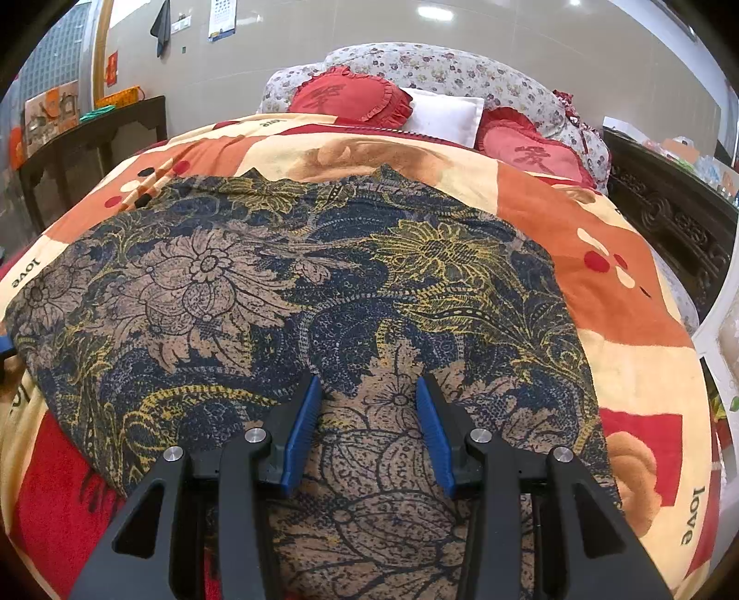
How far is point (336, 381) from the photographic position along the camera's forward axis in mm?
117

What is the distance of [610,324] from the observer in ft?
0.679

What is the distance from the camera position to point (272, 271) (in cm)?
15.9

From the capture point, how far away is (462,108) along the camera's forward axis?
2.165ft

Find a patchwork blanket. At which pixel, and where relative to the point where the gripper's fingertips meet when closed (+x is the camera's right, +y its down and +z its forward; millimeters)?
[600, 240], offset (323, -135, 164)

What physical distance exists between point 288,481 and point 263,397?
47 millimetres

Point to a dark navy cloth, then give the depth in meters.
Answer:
[295, 296], 0.149 meters

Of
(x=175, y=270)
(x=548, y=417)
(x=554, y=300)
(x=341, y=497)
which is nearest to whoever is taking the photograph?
(x=341, y=497)

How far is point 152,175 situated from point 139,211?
0.343ft

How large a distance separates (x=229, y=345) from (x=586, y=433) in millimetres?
180

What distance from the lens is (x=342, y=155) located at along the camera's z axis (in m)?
0.274

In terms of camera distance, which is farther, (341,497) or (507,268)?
(507,268)

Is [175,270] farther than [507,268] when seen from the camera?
No

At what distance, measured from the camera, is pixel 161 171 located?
0.285 m

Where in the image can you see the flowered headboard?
(443, 69)

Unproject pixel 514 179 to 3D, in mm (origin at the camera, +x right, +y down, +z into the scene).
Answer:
(176, -159, 287)

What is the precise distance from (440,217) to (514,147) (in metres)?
0.709

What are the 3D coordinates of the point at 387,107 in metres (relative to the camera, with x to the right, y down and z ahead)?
(0.046, -0.525, 0.601)

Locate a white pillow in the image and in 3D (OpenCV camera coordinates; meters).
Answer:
[445, 114], at (0.215, -0.560, 0.653)

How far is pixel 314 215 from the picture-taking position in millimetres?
218

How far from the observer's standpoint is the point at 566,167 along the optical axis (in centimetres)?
61.1
